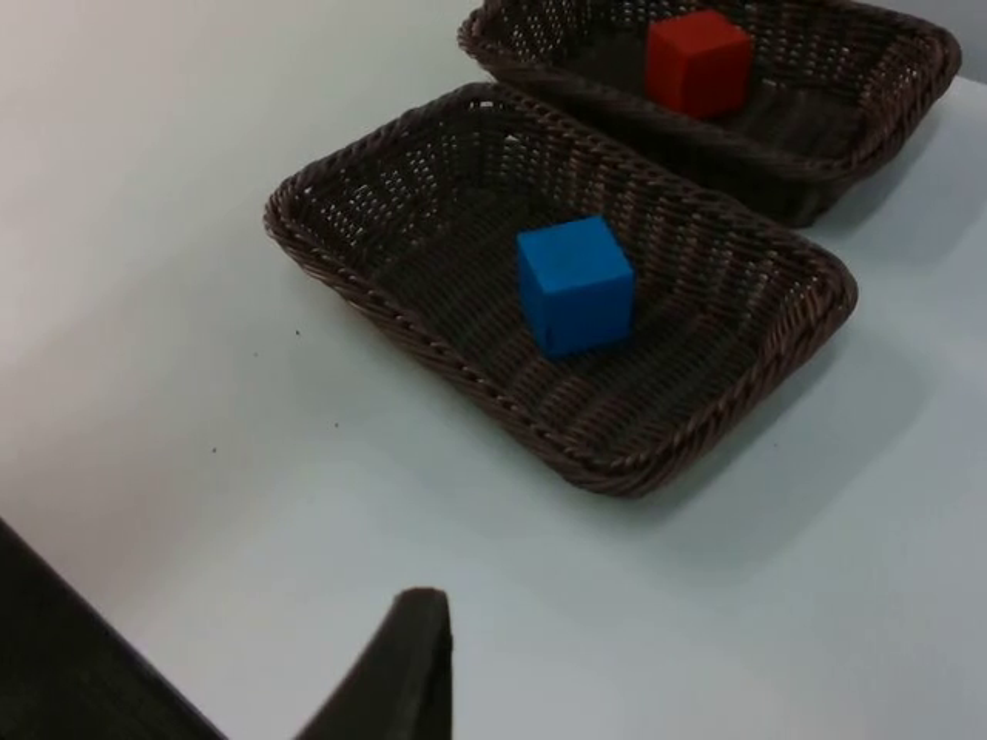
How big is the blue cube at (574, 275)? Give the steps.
Actual size ≈ 6.9 cm
Opposite edges: (563, 224), (590, 349)
Size in pixels = √((590 − 563)² + (349 − 224)²) = 128 px
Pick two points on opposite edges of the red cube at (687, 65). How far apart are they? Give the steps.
Actual size ≈ 6.9 cm
Opposite edges: (645, 65), (750, 65)
Size in pixels = 750 − 645 = 105 px
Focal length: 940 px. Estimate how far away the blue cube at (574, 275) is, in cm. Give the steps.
Distance = focal length × actual size ÷ size in pixels = 940 × 6.9 ÷ 128 = 50.7 cm
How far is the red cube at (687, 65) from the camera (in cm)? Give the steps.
Distance = focal length × actual size ÷ size in pixels = 940 × 6.9 ÷ 105 = 61.8 cm
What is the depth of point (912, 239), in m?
0.581
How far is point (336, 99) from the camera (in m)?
0.718
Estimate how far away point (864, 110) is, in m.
0.638
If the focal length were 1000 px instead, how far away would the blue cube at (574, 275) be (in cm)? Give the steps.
Distance = focal length × actual size ÷ size in pixels = 1000 × 6.9 ÷ 128 = 53.9 cm
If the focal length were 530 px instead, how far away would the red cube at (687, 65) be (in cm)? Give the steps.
Distance = focal length × actual size ÷ size in pixels = 530 × 6.9 ÷ 105 = 34.8 cm
